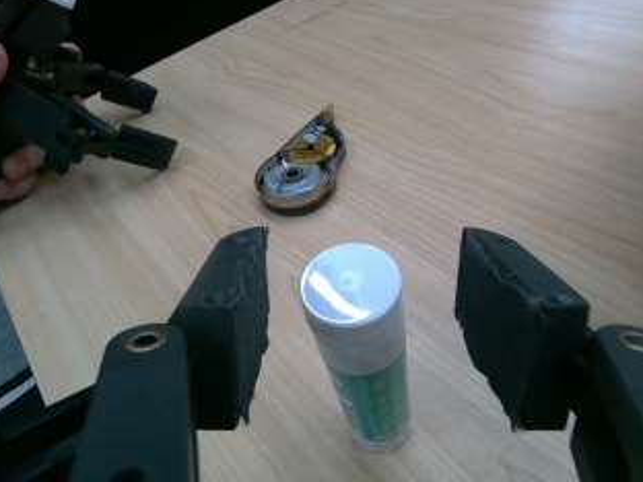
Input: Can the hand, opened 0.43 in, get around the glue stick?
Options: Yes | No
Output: No
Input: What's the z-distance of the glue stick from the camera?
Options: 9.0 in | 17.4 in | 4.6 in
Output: 4.6 in
